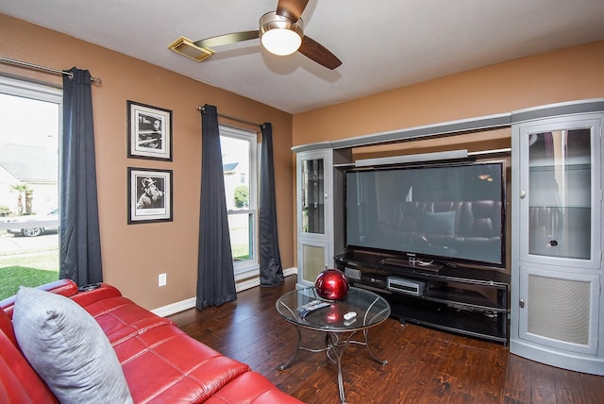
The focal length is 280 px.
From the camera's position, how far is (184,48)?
2188mm

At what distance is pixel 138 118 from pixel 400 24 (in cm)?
244

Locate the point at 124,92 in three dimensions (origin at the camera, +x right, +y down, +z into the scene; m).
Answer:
(-1.64, -1.02, 2.59)

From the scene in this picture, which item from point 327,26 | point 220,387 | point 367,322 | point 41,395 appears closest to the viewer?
point 41,395

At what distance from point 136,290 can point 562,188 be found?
145 inches

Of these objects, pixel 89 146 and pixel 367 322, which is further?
pixel 89 146

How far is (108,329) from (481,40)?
3377mm

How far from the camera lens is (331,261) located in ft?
10.9

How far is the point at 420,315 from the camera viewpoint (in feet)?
8.70

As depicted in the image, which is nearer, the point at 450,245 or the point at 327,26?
the point at 327,26

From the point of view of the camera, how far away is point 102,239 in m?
2.46

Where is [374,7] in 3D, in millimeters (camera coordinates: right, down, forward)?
(498, -1345, 1938)

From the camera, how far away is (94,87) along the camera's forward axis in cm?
242

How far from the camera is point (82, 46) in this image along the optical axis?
2.36 metres

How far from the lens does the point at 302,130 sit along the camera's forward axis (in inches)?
171

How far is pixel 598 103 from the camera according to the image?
1.87 meters

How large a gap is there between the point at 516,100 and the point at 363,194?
1682 millimetres

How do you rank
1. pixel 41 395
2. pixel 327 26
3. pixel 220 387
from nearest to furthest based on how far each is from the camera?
1. pixel 41 395
2. pixel 220 387
3. pixel 327 26

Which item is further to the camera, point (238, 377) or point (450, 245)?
point (450, 245)

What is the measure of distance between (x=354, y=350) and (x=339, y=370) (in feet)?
1.88

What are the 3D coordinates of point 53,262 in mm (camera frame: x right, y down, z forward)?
(-2101, 514, 2371)

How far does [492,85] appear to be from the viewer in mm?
2775

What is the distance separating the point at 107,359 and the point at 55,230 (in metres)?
2.06
